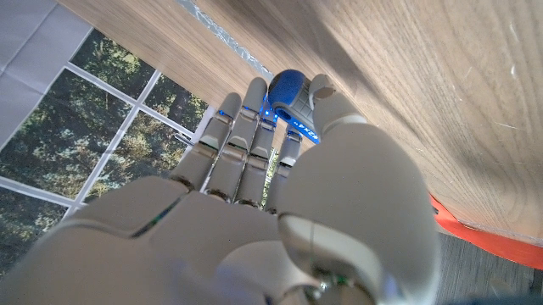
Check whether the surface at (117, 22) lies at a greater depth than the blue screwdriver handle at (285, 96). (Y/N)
Y

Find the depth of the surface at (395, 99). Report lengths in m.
0.190 m

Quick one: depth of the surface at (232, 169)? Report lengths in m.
0.119 m

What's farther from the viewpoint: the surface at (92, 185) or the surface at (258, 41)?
The surface at (92, 185)

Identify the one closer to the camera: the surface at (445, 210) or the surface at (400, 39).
The surface at (400, 39)

